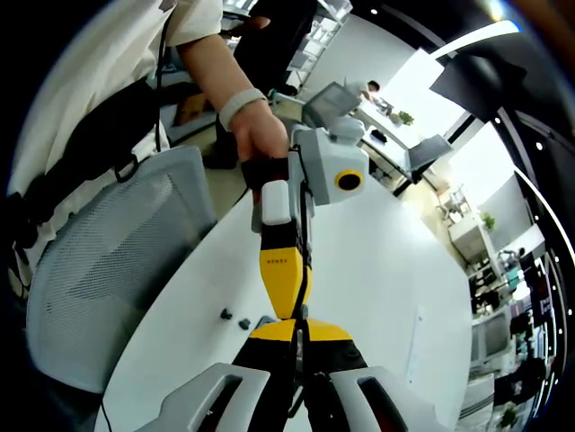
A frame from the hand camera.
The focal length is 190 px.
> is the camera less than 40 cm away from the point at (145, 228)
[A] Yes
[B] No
A
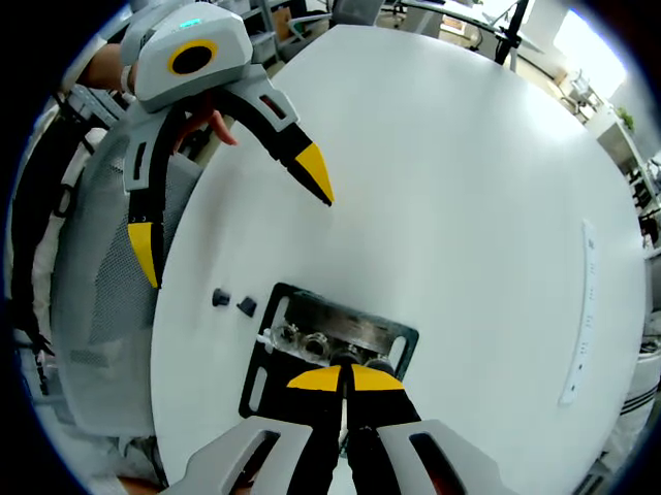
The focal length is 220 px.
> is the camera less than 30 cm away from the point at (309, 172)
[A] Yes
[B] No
A
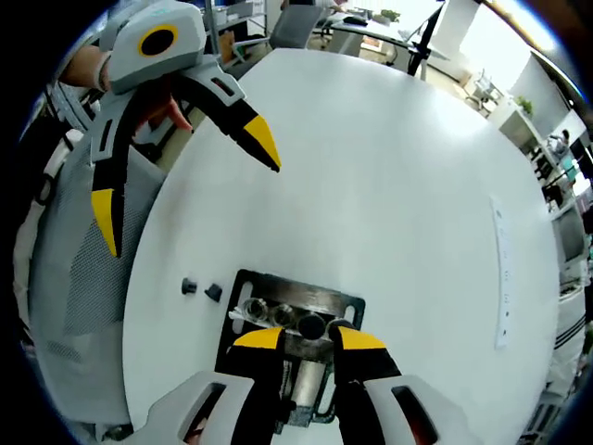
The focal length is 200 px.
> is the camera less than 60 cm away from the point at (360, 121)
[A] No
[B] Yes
B
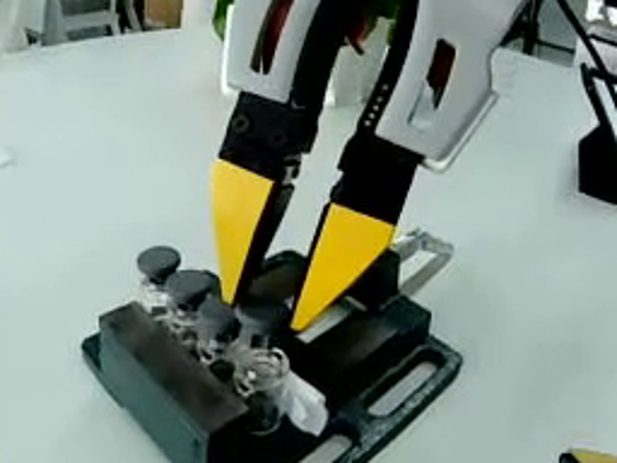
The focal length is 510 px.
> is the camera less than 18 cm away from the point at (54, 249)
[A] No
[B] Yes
A
